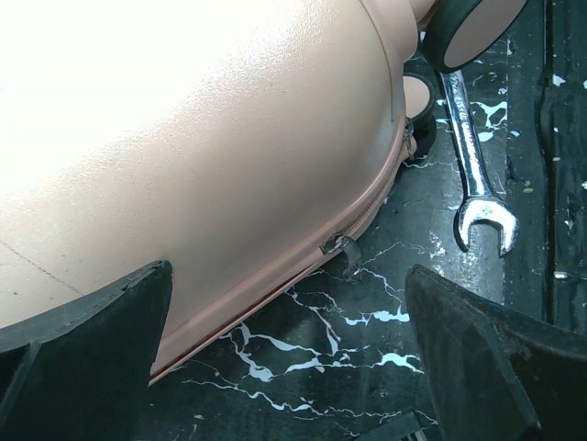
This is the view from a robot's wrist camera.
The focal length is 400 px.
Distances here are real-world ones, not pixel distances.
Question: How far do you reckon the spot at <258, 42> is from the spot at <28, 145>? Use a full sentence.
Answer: The distance separating the spot at <258, 42> and the spot at <28, 145> is roughly 83 mm.

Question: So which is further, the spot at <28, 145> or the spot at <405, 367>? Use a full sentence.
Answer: Ranking the spot at <28, 145> and the spot at <405, 367> by depth, the farther comes out as the spot at <405, 367>.

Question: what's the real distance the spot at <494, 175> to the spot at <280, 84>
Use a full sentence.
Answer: The segment joining the spot at <494, 175> and the spot at <280, 84> has a length of 255 mm.

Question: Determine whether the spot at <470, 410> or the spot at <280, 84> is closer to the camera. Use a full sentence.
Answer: Depth-wise, of the spot at <470, 410> and the spot at <280, 84>, the nearer is the spot at <470, 410>.

